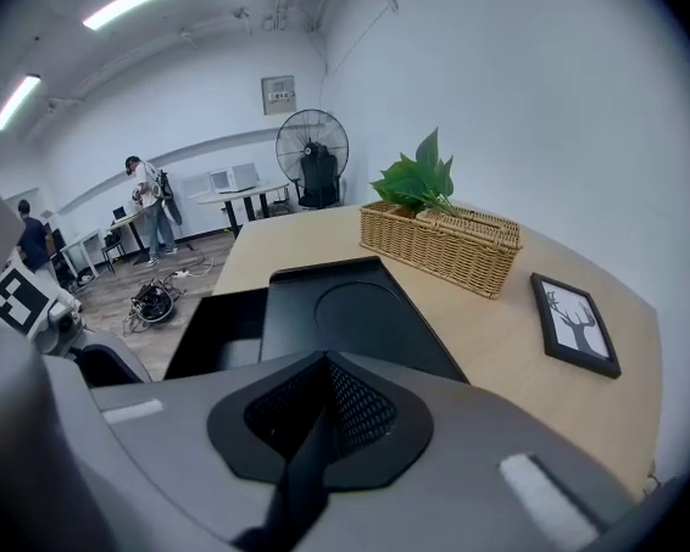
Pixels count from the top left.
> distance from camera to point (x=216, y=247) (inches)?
86.2
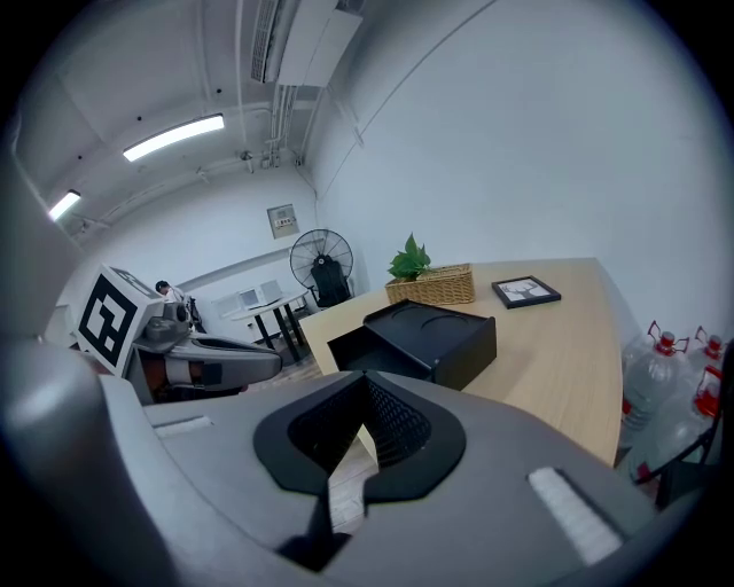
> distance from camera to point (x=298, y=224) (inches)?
113.9
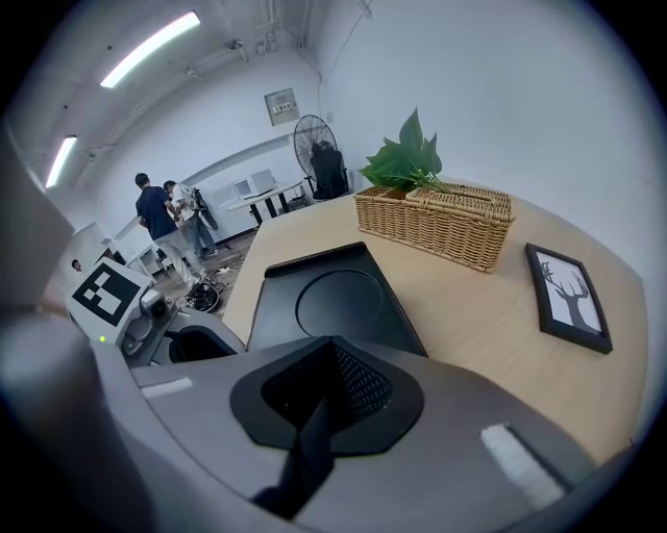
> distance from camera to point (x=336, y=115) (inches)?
68.9
